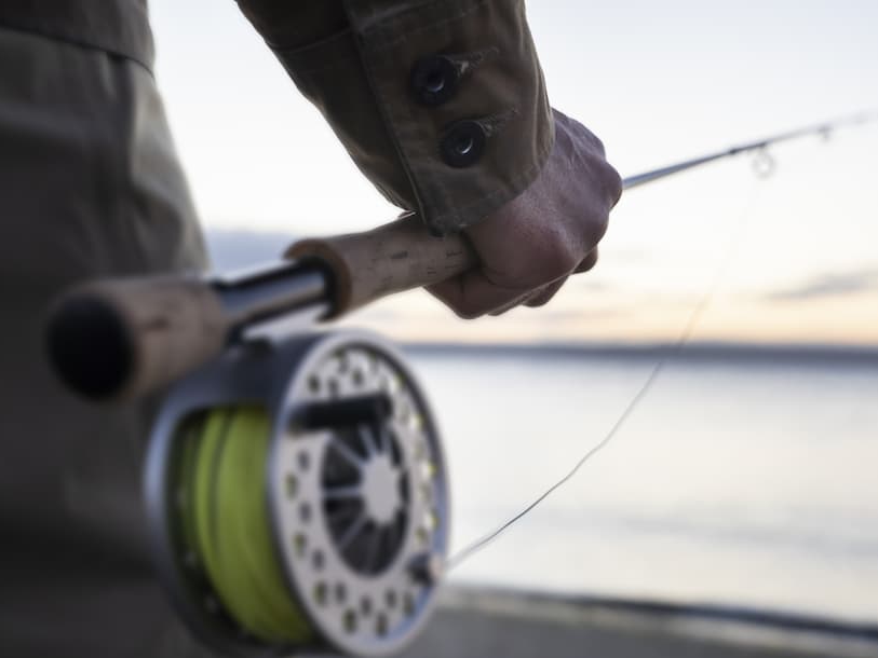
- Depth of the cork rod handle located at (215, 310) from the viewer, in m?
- 0.503 m
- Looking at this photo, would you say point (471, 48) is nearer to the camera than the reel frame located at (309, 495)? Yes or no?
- No
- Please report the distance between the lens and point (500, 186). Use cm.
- 70.8 cm
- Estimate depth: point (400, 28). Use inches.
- 25.1 in
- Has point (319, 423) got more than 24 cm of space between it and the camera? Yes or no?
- Yes
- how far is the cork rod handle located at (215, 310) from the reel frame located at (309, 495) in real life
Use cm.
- 7.0 cm
